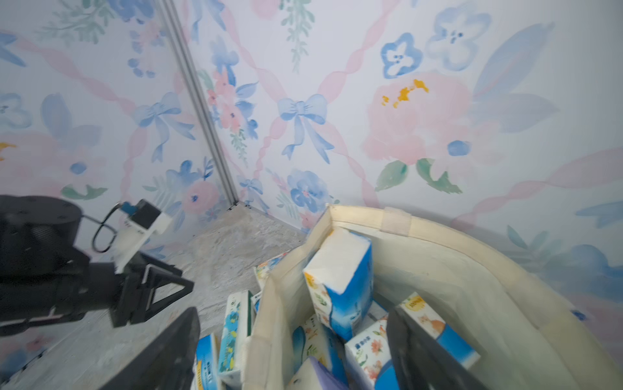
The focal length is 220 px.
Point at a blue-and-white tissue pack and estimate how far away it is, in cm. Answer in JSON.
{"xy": [338, 270], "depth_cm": 29.4}
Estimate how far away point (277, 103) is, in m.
0.56
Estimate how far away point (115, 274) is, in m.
0.29
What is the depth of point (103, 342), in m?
0.53
